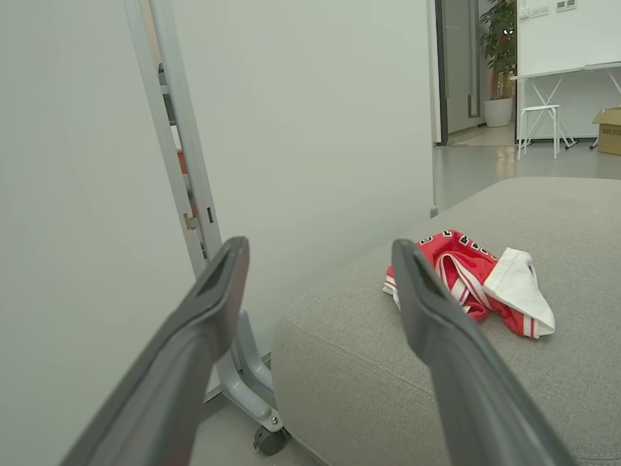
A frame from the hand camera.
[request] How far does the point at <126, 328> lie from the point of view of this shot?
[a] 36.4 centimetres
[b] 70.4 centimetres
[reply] b
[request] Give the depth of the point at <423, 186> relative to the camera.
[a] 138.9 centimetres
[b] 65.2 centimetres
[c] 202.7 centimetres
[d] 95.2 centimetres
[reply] a
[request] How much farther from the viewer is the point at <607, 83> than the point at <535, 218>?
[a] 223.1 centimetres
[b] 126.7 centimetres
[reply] a
